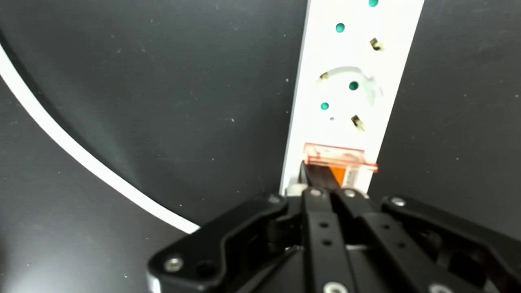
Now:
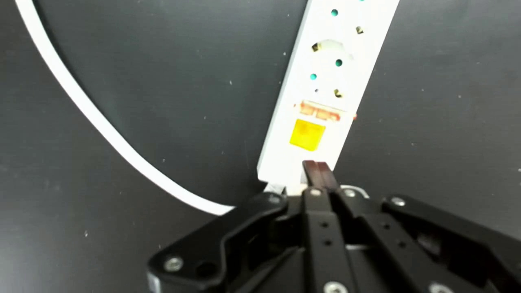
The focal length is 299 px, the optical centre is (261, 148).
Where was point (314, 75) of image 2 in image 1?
[326, 105]
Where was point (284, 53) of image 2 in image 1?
[286, 80]
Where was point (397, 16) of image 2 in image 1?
[426, 8]
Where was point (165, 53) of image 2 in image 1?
[157, 100]
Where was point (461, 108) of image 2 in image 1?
out of view
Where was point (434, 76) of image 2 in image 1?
[485, 73]
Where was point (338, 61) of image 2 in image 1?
[353, 83]
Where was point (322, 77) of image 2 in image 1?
[336, 106]
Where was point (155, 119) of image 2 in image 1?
[162, 167]
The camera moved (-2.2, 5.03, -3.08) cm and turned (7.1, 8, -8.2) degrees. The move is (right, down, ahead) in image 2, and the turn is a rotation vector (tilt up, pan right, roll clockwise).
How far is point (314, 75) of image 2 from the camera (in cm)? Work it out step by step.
In image 1: (326, 105)
Lens distortion: small
With the camera's turn undone = (326, 105) rotated by (-7.1, -8, 8.2) degrees = (286, 149)
Parallax in y = 149 − 75 = 74 px
Pixels from centre = 149 − 148 = 1 px
Depth = (focal length × move down − pixels from centre × move ahead) ÷ parallax = (299 × 5.03 − 1 × (-3.08)) ÷ 74 = (1503.97 − (-3.08)) ÷ 74 = 1507.05 ÷ 74 = 20.4 cm
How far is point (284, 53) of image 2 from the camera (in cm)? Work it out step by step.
In image 1: (286, 80)
Lens distortion: small
With the camera's turn undone = (286, 80) rotated by (-7.1, -8, 8.2) degrees = (251, 119)
Parallax in y = 119 − 53 = 66 px
Pixels from centre = 119 − 148 = -29 px
Depth = (focal length × move down − pixels from centre × move ahead) ÷ parallax = (299 × 5.03 − (-29) × (-3.08)) ÷ 66 = (1503.97 − 89.32) ÷ 66 = 1414.65 ÷ 66 = 21.4 cm
